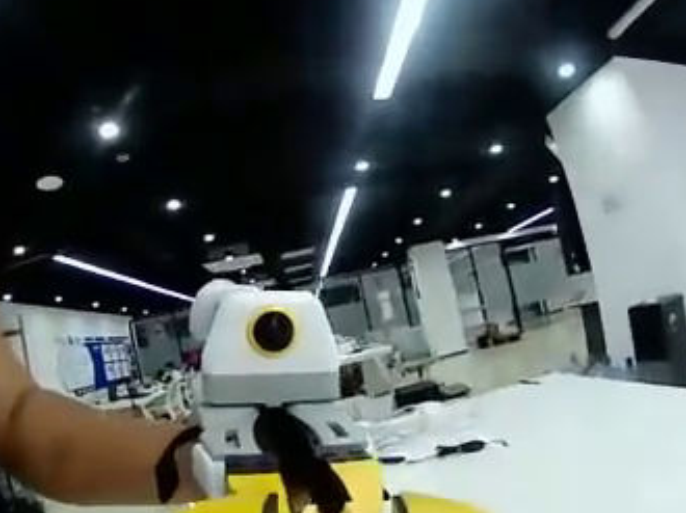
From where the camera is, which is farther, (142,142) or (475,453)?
(142,142)

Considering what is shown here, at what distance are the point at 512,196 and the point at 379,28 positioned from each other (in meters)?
3.370

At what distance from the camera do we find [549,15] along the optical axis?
227.0 cm

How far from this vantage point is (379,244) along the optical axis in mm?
5497

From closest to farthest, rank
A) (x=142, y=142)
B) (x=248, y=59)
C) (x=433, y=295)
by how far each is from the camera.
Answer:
(x=248, y=59)
(x=142, y=142)
(x=433, y=295)

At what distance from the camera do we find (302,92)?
2.882m

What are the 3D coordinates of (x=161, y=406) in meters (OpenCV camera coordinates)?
(-2.545, 2.039, 5.474)

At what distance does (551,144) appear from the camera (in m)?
3.692

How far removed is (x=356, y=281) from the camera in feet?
18.494

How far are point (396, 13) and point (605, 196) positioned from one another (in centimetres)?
210.2

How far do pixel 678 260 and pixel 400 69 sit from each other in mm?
2146

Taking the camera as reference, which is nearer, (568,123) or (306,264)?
(568,123)

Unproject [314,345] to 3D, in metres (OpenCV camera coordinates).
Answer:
(-0.016, 0.050, 0.240)

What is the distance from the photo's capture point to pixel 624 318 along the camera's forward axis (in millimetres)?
2754

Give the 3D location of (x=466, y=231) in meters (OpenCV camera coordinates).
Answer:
(1.536, -0.329, 5.317)

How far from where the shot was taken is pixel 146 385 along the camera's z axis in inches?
224.04

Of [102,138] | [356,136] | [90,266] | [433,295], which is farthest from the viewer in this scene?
[433,295]

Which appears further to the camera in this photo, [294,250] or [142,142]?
[294,250]

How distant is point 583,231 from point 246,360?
11.673ft

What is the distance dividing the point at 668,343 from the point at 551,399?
1.475 meters

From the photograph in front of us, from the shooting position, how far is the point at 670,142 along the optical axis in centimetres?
232.1

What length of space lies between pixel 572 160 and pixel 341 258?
3165 mm

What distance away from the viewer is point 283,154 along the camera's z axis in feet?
11.959
